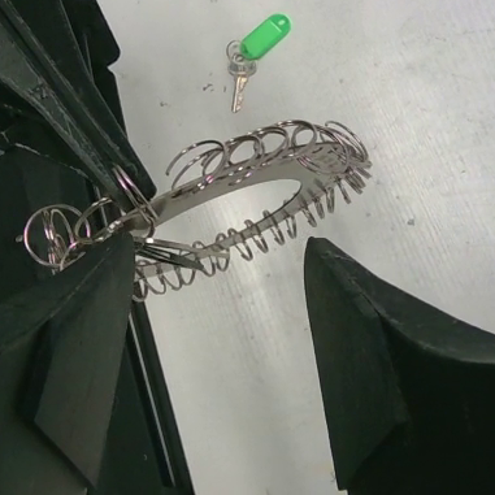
Compared with the jaws, is the green key located at (270, 33) on the left or the right?
Answer: right
In gripper-forward terms, how far away is the green key located at (270, 33) from the tips, in mm? A rough figure will do. Just the number.
Answer: 291
